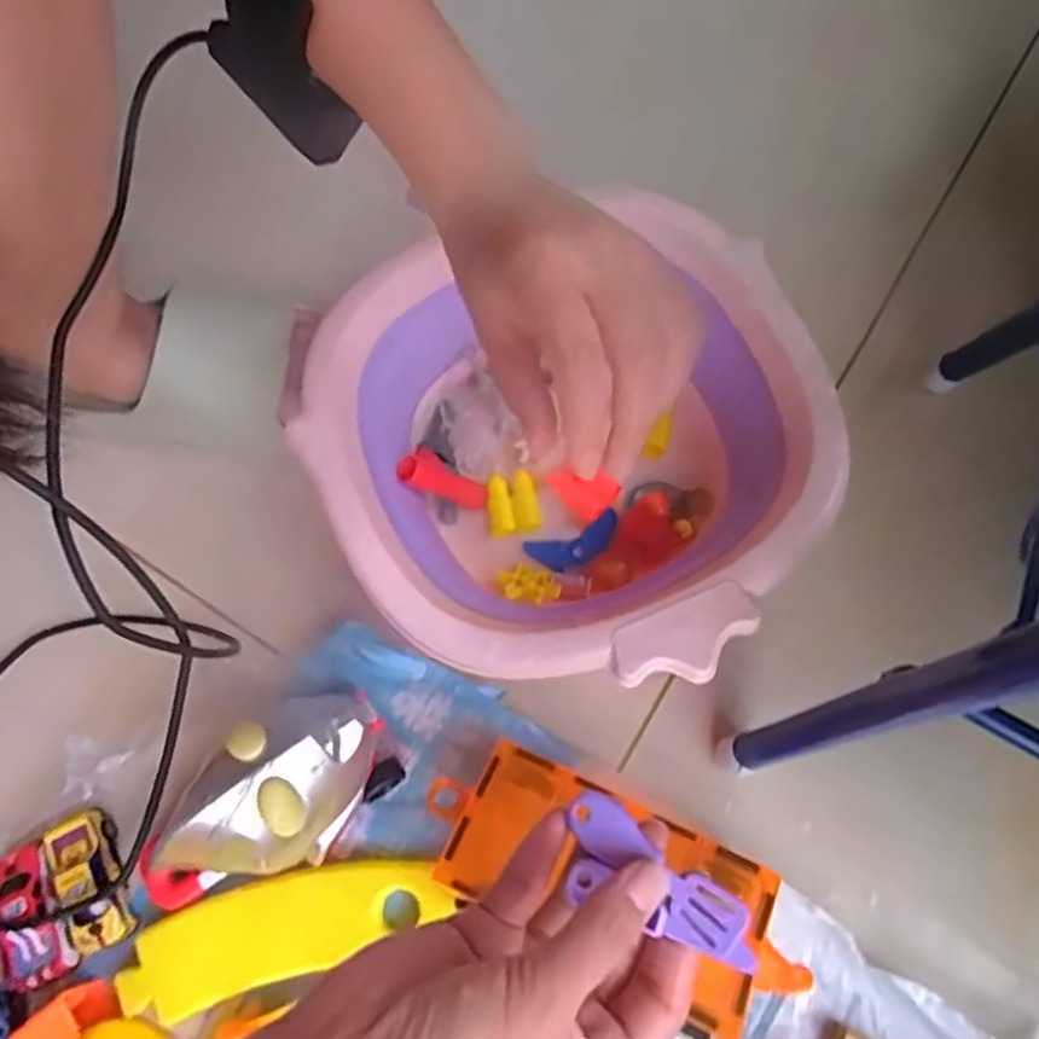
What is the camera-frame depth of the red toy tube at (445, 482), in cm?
46.9
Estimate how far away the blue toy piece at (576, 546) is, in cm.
47.1
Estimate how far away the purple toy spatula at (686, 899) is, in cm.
26.3
